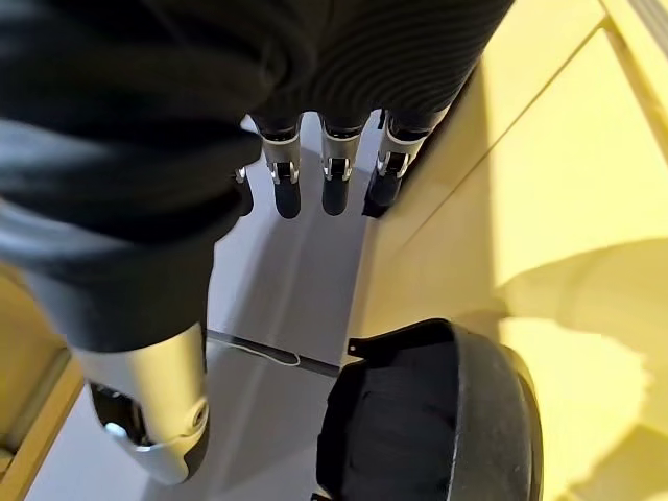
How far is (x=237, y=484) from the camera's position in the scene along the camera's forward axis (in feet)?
1.772

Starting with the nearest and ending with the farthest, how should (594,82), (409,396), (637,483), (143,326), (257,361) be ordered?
(143,326) → (637,483) → (594,82) → (409,396) → (257,361)

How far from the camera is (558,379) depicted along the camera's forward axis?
0.449 feet

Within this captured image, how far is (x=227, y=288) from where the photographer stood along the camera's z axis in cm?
72.3

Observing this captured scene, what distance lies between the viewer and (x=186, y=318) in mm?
65

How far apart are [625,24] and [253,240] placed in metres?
0.703

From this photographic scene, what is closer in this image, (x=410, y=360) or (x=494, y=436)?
(x=494, y=436)

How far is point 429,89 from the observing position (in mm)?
82

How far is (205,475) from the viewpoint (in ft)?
1.777

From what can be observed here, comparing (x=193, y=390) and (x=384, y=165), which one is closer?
(x=193, y=390)

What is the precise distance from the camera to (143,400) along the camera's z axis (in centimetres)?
6.9

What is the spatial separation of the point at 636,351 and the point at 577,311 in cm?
2.8

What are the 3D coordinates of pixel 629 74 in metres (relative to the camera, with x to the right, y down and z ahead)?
(0.144, -0.089, 0.150)

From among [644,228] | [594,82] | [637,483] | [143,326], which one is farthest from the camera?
[594,82]

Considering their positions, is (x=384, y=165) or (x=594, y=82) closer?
(x=384, y=165)

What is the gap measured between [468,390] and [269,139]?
13.0 cm

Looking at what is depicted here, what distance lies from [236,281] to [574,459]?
674 mm

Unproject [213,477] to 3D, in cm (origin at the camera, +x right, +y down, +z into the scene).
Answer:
(-17.1, 34.5, 54.2)

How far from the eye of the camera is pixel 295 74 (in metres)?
0.064

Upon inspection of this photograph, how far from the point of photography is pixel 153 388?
68 millimetres

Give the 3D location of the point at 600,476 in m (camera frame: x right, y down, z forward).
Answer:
(0.094, 0.070, 0.109)

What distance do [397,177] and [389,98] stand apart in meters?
0.073

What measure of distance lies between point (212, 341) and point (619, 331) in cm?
63.6
